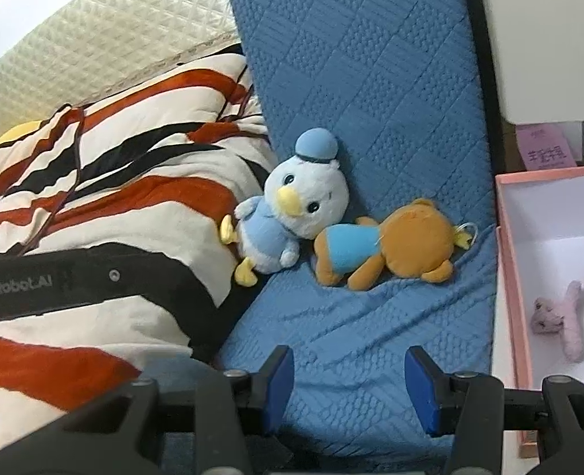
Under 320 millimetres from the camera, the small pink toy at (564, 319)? no
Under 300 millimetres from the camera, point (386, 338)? no
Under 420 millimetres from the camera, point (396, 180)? no
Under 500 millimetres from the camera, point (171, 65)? no
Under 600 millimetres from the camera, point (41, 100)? no
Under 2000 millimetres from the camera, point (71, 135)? yes
